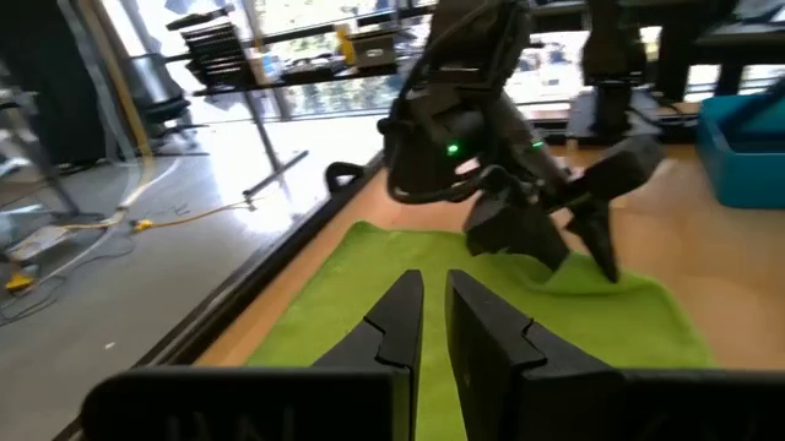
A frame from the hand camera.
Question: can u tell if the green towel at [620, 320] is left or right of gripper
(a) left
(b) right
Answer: (b)

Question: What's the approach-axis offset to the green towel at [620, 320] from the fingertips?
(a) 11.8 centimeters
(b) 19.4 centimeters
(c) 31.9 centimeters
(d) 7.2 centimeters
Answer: (b)

